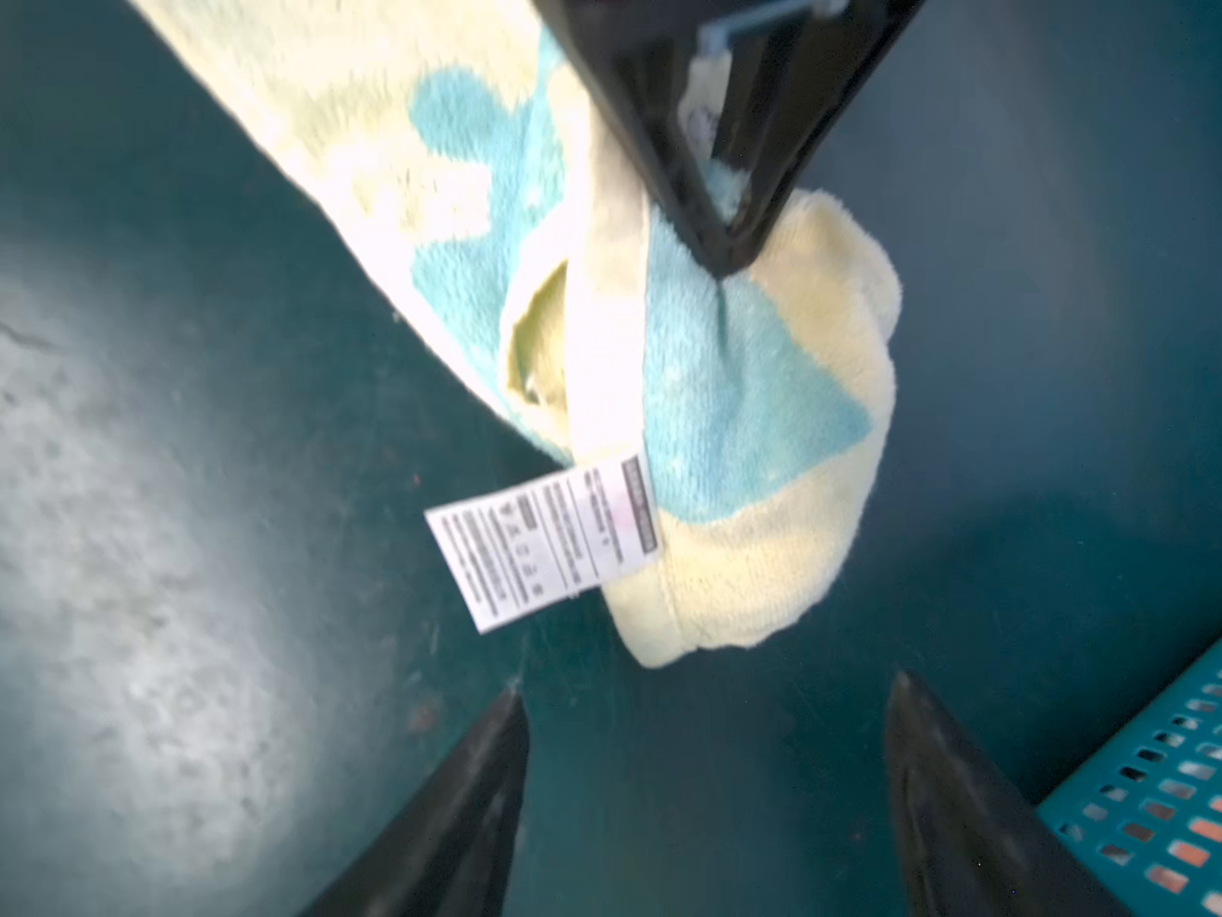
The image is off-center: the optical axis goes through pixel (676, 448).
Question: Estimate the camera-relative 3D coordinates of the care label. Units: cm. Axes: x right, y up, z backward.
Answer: (-3.7, -2.6, -12.4)

